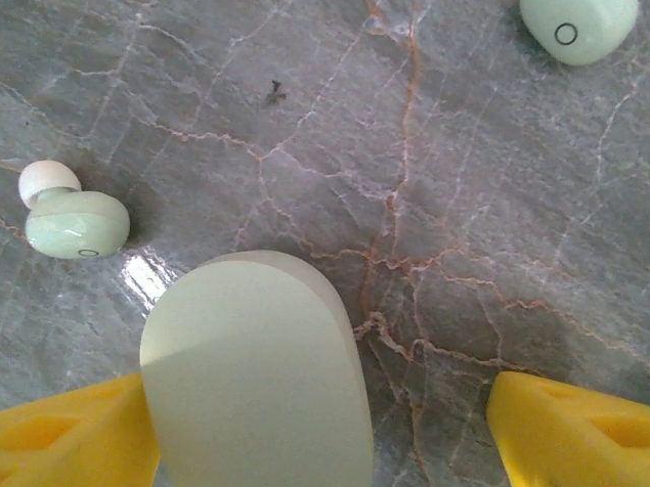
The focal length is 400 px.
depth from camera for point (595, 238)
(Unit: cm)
Approx. 8.6 cm.
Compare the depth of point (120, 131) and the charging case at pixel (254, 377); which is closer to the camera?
The charging case at pixel (254, 377).
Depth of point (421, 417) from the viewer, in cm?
Approx. 9.5 cm.
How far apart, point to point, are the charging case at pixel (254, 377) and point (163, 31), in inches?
Approx. 3.2 in.
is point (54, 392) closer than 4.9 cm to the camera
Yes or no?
No.
